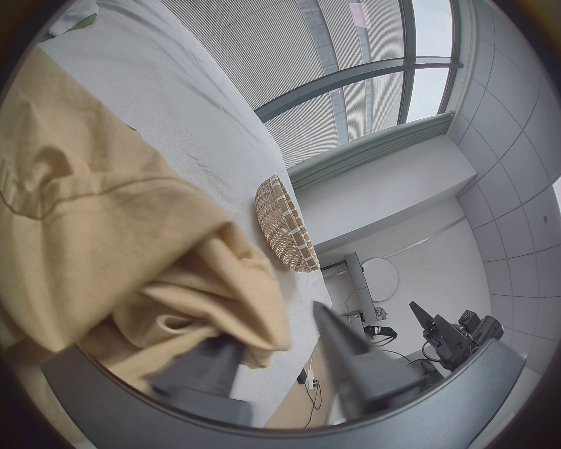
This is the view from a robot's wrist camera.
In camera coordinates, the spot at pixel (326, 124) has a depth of 1.28 m.
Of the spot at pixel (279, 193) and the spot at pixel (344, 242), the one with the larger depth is the spot at pixel (344, 242).
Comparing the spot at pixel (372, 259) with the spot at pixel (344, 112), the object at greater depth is the spot at pixel (372, 259).
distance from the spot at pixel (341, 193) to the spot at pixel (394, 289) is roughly 1.65 m
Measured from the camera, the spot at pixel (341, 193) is 1.78 m away.
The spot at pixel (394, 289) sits 1.82 m from the camera.
